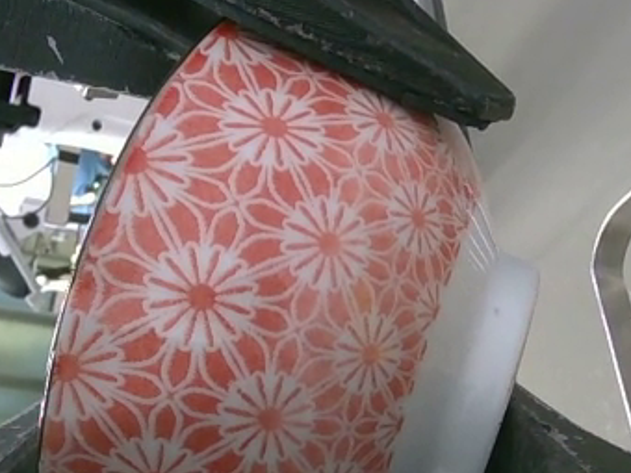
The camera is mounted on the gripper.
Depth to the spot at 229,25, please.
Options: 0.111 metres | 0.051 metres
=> 0.111 metres
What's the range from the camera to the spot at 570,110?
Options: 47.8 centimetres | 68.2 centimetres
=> 47.8 centimetres
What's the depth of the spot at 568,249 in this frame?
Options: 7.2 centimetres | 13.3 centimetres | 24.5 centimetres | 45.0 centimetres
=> 45.0 centimetres
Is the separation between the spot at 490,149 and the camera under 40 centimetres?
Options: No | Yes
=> No
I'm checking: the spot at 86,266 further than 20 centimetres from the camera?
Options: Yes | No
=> No
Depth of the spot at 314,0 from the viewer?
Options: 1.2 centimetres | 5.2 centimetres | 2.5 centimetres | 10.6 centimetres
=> 10.6 centimetres
